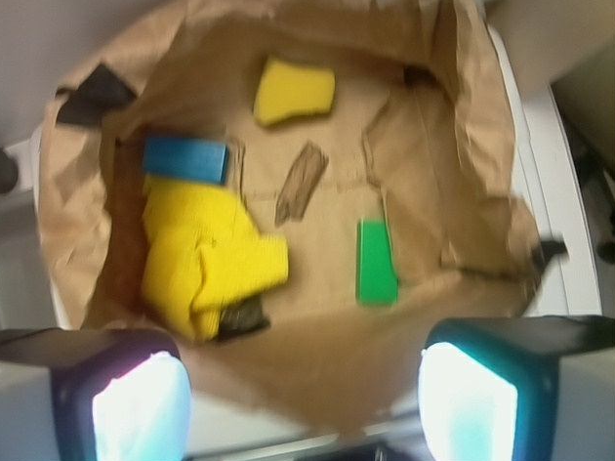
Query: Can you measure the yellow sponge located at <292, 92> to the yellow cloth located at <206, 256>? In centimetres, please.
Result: Estimated: 13.2 cm.
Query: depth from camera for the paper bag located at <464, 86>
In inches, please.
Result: That's 6.3 in.
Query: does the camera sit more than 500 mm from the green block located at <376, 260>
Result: no
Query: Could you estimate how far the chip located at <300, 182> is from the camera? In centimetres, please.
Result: That's 25.0 cm.
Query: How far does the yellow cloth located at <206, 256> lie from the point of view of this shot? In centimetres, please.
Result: Estimated at 21.7 cm.
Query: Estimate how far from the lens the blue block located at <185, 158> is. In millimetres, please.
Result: Close to 239 mm.
